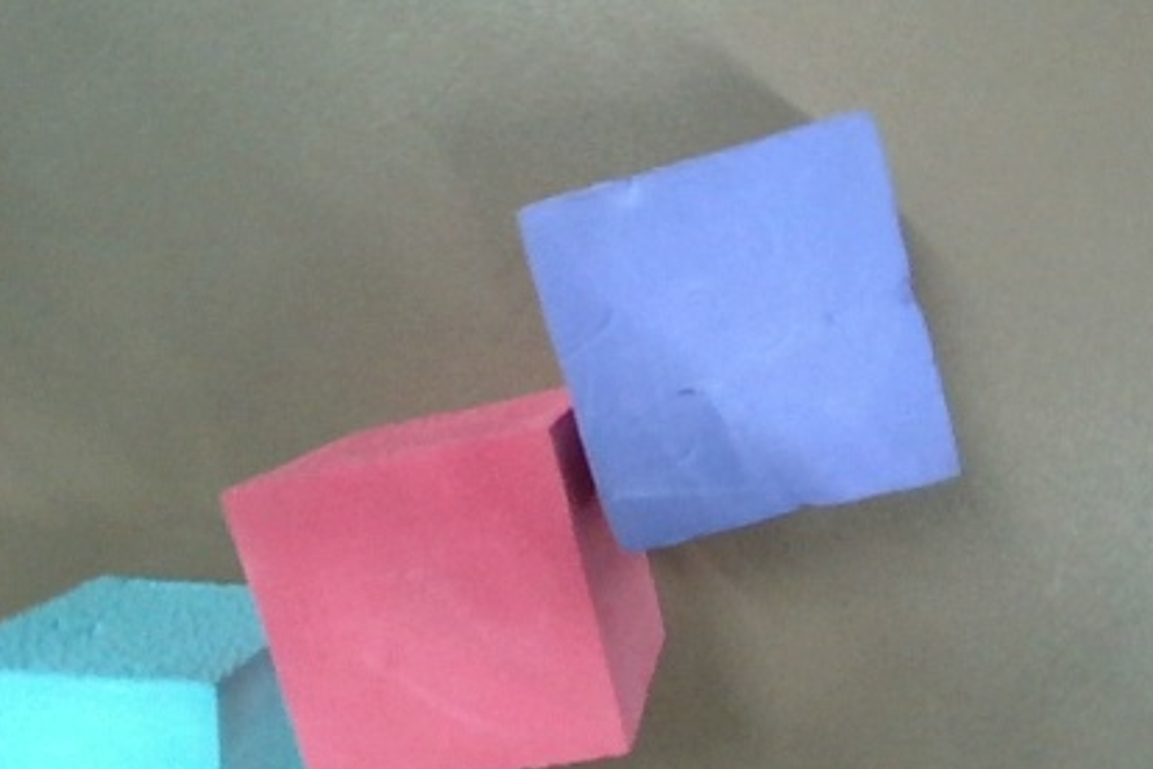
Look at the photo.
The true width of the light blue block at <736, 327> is 57 mm.
